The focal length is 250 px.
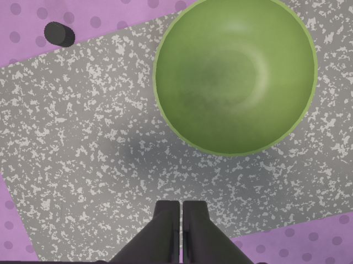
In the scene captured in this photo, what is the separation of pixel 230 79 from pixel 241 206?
0.497 ft

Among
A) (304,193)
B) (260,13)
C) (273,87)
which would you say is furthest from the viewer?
(304,193)

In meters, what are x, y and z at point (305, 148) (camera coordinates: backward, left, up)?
(-0.290, -0.147, -0.019)

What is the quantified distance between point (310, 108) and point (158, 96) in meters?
0.169

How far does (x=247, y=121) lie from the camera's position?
0.910ft

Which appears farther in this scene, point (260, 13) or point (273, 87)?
point (273, 87)

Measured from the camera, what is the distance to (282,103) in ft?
0.865

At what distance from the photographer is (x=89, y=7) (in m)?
0.272

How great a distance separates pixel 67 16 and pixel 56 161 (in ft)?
0.545

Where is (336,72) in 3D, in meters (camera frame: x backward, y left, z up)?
(-0.272, -0.171, 0.064)

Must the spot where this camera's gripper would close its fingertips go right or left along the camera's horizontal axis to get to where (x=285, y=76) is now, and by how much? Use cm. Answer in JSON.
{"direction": "right", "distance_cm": 11.0}

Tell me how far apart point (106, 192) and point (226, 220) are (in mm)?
153

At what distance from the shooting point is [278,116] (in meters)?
0.263

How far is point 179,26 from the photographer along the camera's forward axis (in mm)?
240

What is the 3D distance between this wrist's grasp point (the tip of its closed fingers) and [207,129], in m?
0.171

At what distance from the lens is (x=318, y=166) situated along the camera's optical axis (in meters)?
0.294

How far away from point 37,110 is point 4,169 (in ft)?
0.291

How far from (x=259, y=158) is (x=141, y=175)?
13.9cm

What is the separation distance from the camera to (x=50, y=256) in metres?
0.335

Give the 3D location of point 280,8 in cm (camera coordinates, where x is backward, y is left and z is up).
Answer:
(-22.5, -9.2, 11.0)

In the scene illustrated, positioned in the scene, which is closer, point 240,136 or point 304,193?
point 240,136

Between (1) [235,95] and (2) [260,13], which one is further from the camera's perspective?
(1) [235,95]

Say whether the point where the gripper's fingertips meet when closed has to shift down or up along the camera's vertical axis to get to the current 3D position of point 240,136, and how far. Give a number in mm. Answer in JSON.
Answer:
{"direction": "up", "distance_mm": 32}

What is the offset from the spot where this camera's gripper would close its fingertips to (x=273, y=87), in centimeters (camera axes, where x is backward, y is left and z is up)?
(-15.7, -10.1, 8.5)

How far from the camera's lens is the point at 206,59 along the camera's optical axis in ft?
0.891

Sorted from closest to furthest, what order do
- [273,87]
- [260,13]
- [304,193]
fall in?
[260,13] → [273,87] → [304,193]

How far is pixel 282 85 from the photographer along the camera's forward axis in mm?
264
